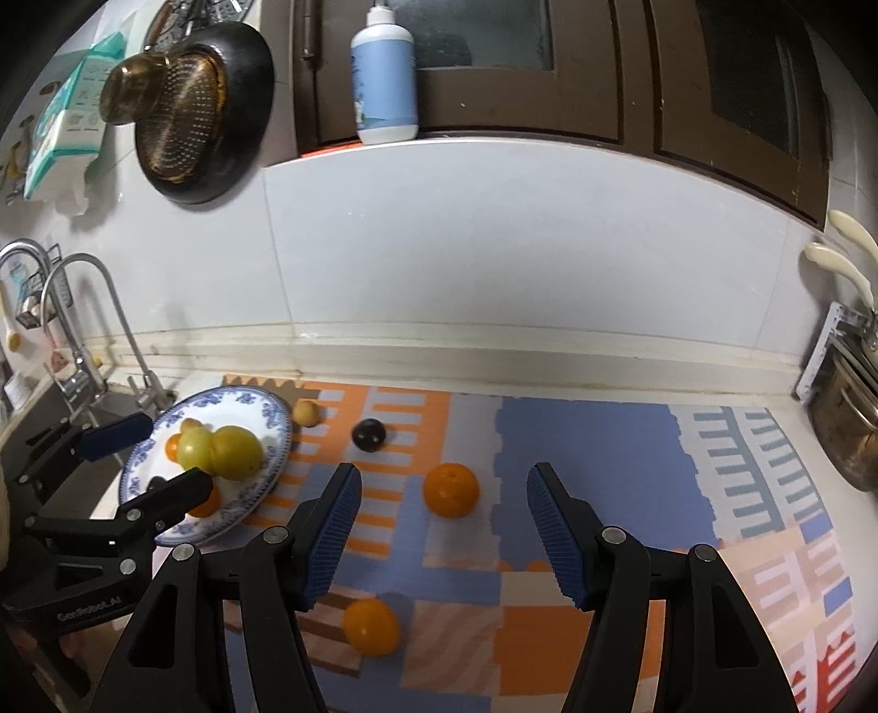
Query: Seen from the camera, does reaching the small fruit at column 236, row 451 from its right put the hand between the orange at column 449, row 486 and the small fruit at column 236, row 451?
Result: yes
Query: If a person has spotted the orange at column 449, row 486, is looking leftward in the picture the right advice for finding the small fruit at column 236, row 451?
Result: yes
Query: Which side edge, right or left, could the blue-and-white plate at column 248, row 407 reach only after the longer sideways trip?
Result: right
